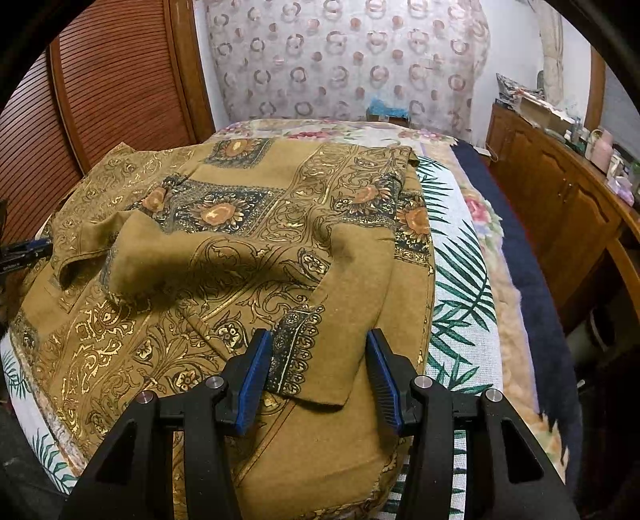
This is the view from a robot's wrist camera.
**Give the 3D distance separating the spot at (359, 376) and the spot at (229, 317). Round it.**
approx 3 in

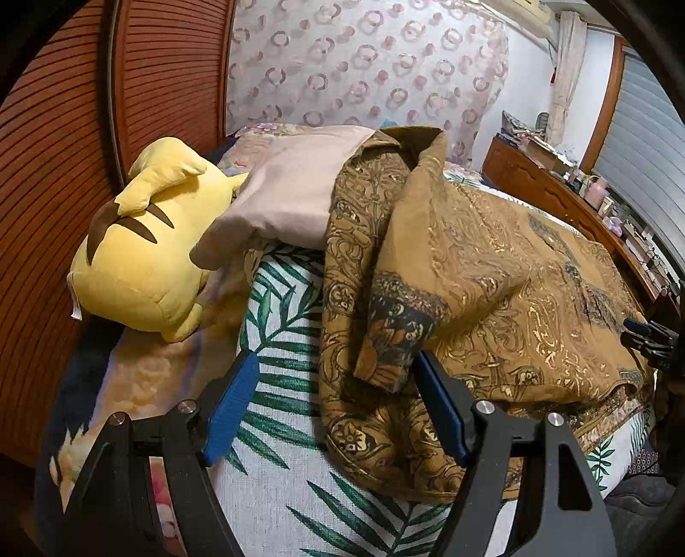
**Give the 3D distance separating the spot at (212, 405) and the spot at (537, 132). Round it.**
approx 101 in

